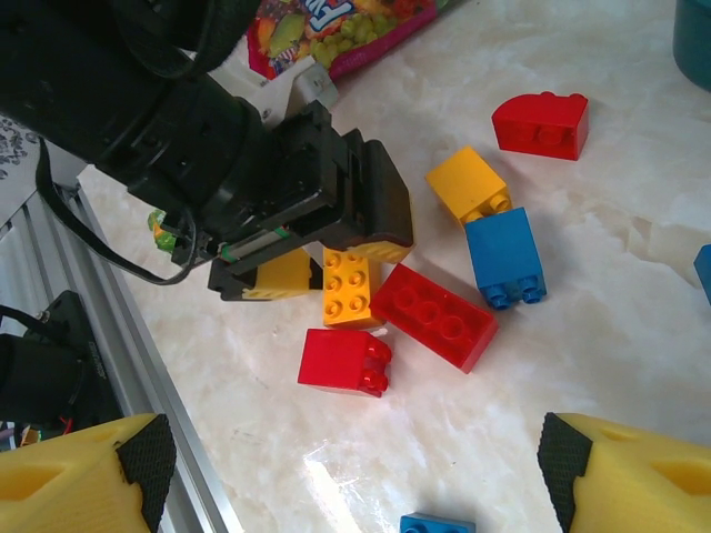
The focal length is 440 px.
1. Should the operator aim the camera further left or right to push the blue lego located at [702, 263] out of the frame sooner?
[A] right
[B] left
[B]
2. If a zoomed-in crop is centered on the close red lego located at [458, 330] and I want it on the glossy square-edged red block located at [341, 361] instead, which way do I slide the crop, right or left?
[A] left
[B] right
[A]
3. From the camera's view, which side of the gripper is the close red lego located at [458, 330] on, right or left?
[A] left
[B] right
[B]
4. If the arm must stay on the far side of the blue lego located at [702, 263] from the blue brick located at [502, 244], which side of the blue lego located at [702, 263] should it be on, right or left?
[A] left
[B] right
[B]
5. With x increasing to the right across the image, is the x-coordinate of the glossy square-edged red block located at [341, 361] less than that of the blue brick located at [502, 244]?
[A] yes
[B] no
[A]
